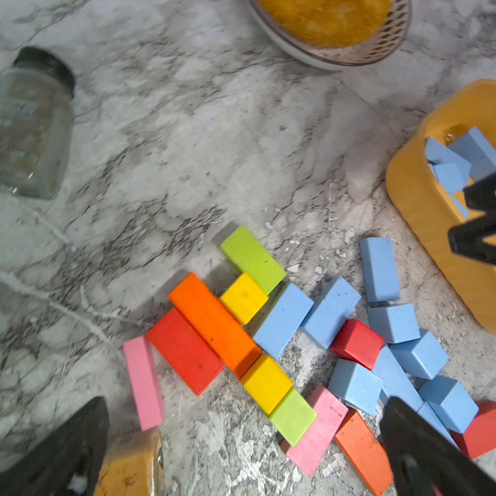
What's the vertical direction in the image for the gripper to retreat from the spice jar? Down
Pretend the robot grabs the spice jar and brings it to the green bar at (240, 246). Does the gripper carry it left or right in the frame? Right
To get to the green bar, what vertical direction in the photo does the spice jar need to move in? Down
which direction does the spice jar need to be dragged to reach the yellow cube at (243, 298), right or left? Right
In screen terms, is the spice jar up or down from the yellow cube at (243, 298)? Up
